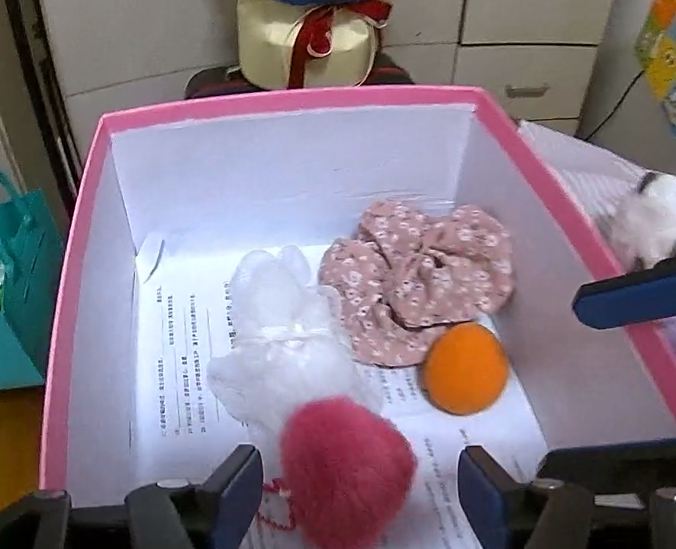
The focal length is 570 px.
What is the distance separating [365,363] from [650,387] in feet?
0.467

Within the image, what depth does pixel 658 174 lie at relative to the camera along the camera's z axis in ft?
1.023

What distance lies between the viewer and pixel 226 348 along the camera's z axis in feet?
0.961

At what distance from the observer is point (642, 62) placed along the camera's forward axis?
2.732 ft

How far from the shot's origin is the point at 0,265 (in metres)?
0.783

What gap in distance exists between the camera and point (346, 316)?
0.937 ft

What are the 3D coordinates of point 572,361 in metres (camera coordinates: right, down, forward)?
(0.102, 0.037, 0.230)

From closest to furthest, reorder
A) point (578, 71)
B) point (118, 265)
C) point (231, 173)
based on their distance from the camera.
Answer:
point (118, 265) < point (231, 173) < point (578, 71)

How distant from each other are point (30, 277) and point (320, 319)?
0.723 metres

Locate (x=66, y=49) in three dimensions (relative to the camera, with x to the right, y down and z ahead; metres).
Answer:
(-0.426, -0.363, 0.777)

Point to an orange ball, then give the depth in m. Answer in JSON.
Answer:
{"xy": [461, 370], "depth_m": 0.255}

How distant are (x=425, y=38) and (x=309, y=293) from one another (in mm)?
825

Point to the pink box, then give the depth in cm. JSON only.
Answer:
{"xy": [272, 101], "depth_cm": 27.5}

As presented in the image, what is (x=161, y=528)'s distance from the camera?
0.085 meters

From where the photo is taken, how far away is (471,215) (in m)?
0.294

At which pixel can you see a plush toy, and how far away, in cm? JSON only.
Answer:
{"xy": [651, 219], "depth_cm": 30.1}

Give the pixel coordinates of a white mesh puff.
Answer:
[280, 341]

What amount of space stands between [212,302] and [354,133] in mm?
121

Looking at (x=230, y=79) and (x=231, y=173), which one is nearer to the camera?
(x=231, y=173)

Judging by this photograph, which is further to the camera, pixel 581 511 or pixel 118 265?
pixel 118 265

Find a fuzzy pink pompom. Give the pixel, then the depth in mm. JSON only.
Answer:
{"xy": [348, 485], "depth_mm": 201}

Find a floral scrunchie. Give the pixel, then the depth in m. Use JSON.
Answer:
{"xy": [415, 290], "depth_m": 0.278}

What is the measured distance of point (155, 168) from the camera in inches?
11.24
